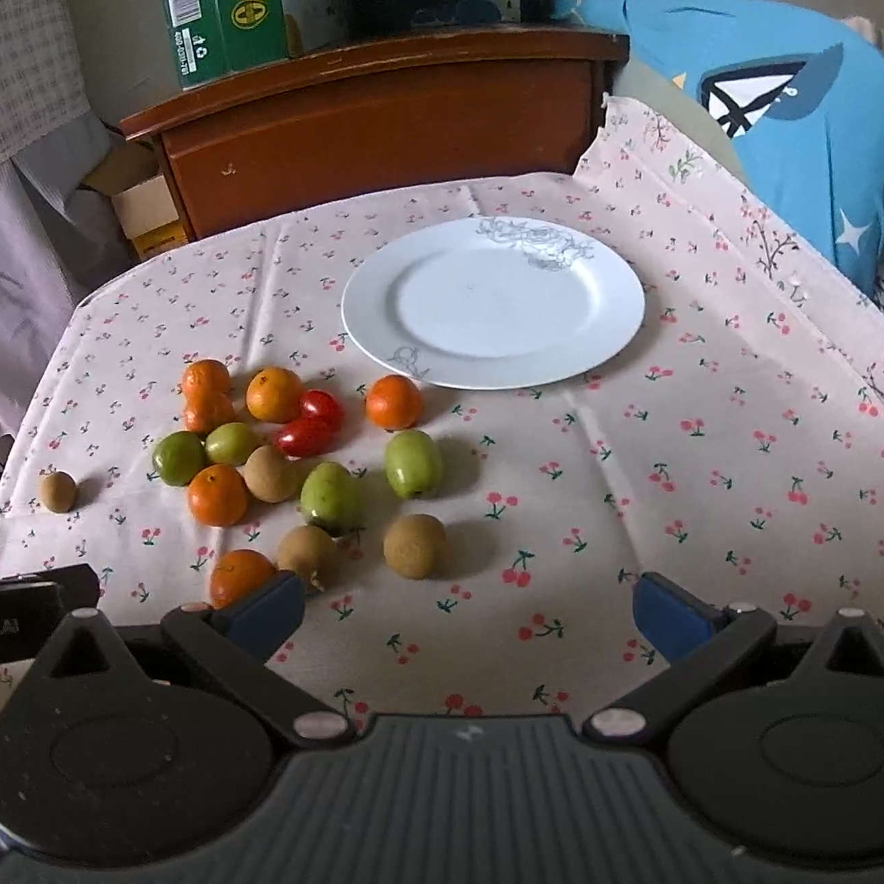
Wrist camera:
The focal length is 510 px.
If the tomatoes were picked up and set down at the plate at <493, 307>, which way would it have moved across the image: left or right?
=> Right
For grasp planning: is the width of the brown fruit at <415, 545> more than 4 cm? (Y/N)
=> N
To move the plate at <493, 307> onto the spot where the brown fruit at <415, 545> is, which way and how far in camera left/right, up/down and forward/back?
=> 3.8 cm to the left, 13.5 cm down and 12.5 cm back
